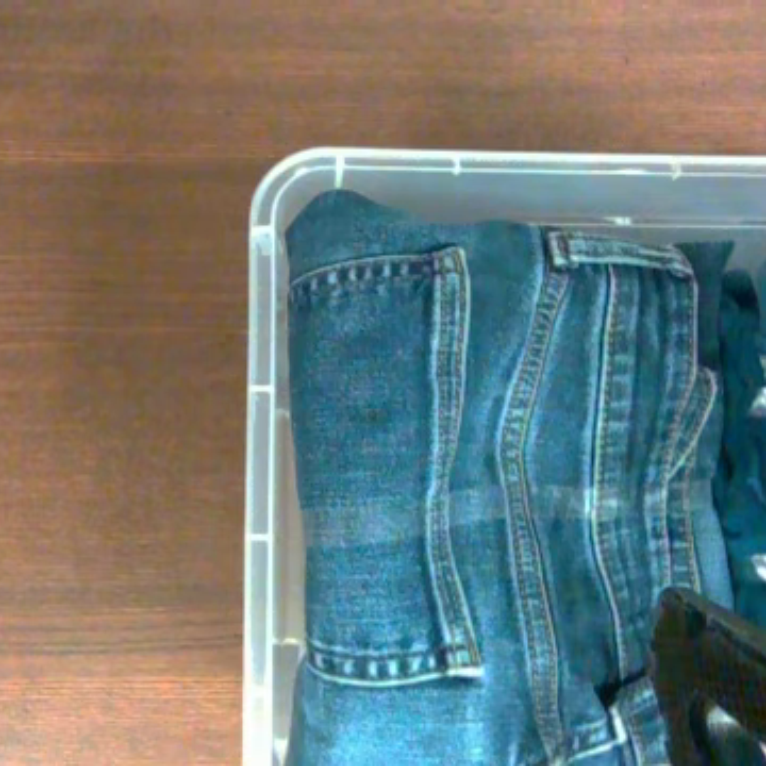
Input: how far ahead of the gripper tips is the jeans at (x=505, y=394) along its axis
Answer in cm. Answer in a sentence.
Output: The along-axis distance from the fingertips to the jeans at (x=505, y=394) works out to 16.6 centimeters.
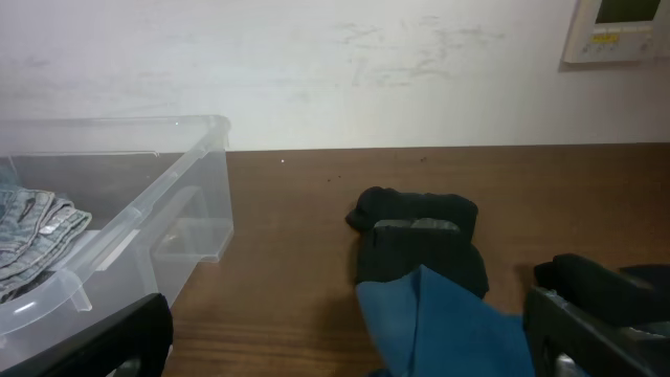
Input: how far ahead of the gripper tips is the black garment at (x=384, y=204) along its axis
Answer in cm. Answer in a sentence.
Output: The along-axis distance from the fingertips to the black garment at (x=384, y=204) works out to 28.7 centimeters.
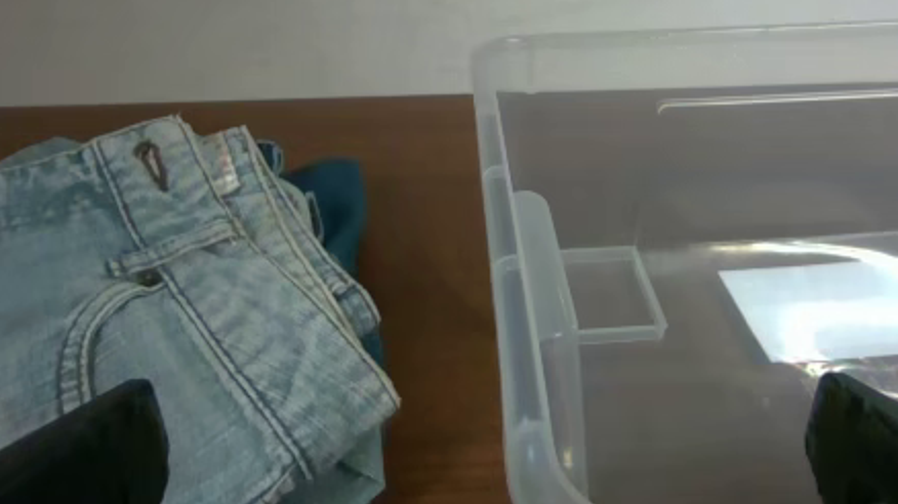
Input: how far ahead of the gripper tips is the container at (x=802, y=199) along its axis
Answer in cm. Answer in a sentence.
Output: The along-axis distance from the fingertips to the container at (x=802, y=199) works out to 29.9 centimeters.
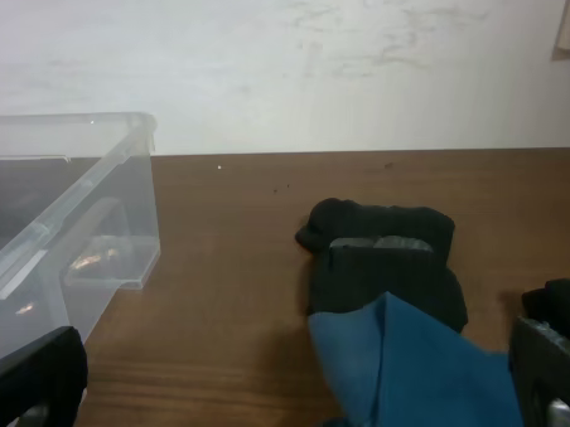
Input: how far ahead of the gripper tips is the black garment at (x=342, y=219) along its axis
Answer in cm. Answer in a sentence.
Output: The along-axis distance from the fingertips to the black garment at (x=342, y=219) works out to 28.7 centimeters.
